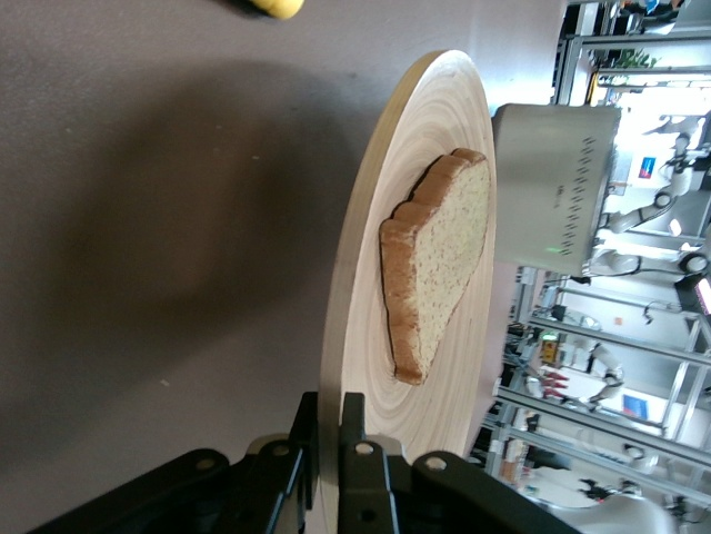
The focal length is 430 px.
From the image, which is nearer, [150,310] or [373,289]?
[150,310]

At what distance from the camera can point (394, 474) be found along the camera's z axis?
11.5 centimetres

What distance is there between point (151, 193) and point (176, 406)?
0.11m

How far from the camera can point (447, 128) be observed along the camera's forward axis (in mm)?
252

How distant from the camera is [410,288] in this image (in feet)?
0.74

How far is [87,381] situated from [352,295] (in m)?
0.12

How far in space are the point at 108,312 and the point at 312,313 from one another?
0.15 metres

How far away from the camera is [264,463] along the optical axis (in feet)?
0.37

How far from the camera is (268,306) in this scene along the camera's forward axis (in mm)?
266

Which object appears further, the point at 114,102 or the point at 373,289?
the point at 373,289

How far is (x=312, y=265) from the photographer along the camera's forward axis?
0.992ft

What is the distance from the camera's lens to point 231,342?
0.24 metres

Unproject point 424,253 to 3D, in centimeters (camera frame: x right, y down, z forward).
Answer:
(3.5, -1.0, 22.6)

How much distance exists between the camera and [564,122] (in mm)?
584

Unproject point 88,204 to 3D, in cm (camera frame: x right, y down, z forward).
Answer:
(-10.1, -2.5, 16.0)

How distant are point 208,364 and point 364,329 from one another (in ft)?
0.29

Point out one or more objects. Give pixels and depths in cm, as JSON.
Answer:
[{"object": "bread", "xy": [438, 268], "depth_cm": 25.3}]

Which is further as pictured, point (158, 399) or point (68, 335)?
point (158, 399)
